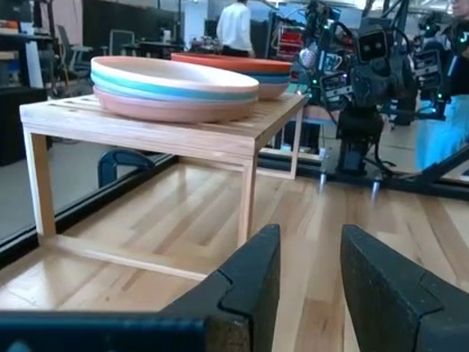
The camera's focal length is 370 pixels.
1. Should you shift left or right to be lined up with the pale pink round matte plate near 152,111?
left
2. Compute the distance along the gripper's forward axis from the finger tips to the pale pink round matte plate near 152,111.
around 25.8 cm
